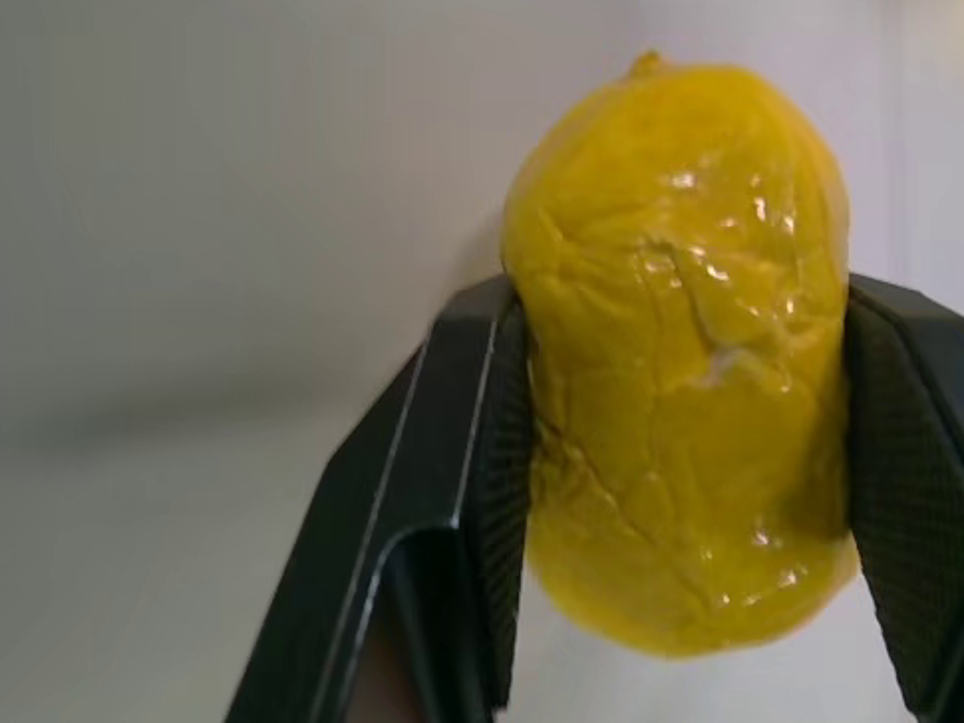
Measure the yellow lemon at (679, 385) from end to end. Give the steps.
Physical span ≈ 6.3 cm
Opposite edges: (672, 66), (685, 653)
Span in the image = √((685 - 672)² + (653 - 66)²) = 587 px
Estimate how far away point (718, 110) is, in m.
0.08
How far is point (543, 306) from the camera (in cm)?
8.0
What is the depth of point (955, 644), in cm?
6.3
